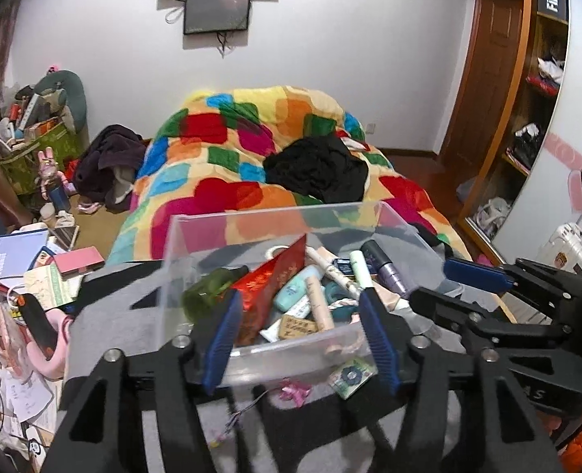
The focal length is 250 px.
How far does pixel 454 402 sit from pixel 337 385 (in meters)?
0.122

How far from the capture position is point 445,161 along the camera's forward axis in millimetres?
2081

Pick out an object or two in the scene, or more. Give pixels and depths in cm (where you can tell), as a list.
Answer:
- clear plastic bin [172,260]
- colourful quilt [257,161]: 76.5 cm
- green bottle [208,293]: 19.4 cm
- pink trinket [294,390]: 18.1 cm
- wooden wardrobe [517,122]
- beige tube [320,305]: 22.4 cm

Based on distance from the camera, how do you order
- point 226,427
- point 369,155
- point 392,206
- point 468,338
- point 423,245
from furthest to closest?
point 369,155
point 392,206
point 423,245
point 226,427
point 468,338

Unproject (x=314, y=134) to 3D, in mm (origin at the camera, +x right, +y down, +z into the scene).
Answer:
(84, -378, 869)

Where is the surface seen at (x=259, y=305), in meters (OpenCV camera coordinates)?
(-0.026, 0.057, 0.199)

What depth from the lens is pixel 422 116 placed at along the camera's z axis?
75.68 inches

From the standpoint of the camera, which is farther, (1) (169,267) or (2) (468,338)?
(1) (169,267)

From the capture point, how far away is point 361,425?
15.6 cm

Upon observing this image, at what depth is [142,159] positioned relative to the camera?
74.6cm

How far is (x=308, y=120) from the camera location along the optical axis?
0.845m

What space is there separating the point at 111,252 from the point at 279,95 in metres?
0.741

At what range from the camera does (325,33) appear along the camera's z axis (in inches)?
49.84

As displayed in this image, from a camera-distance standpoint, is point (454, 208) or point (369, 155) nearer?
point (369, 155)

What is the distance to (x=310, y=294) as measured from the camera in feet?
0.776

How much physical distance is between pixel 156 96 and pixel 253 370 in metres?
1.750

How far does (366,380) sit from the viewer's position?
0.622ft
